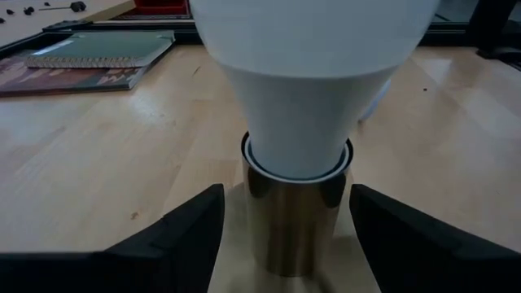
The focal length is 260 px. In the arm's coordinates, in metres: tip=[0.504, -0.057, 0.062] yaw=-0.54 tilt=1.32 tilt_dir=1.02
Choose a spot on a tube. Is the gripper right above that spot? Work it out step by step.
Tube: pixel (297, 216)
Where the gripper would land: (286, 194)
Error right in the image ≈ 0.004 m
Error up in the image ≈ -0.007 m
Image right, in the arm's axes = (cos(yaw), sin(yaw)) = (cos(-0.54), sin(-0.54)) = (0.858, -0.514)
Image up, in the arm's axes = (-sin(yaw), cos(yaw)) = (0.514, 0.858)
Move = error right × image right + error up × image up = 0.004 × (0.858, -0.514) + (-0.007) × (0.514, 0.858) = (0.000, -0.008) m
New position = tip + move = (0.504, -0.057) + (0.000, -0.008) = (0.504, -0.065) m
Length of the move = √(0.000² + (-0.008)²) = 0.008 m
Lined up (within 0.02 m)? 0.008 < 0.02, so yes
